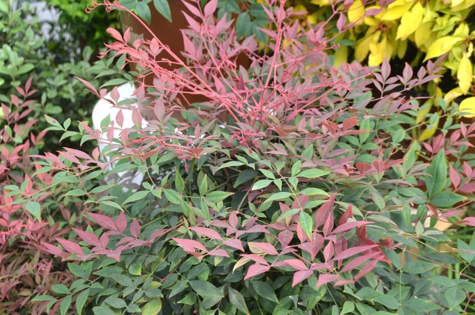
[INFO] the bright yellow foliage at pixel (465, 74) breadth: 2.6 centimetres
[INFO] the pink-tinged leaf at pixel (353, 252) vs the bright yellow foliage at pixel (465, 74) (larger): the bright yellow foliage
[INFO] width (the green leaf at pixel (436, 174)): 2.5 centimetres
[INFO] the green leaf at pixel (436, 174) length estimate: 6.0 centimetres
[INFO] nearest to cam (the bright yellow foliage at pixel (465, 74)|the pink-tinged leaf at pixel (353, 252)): the pink-tinged leaf
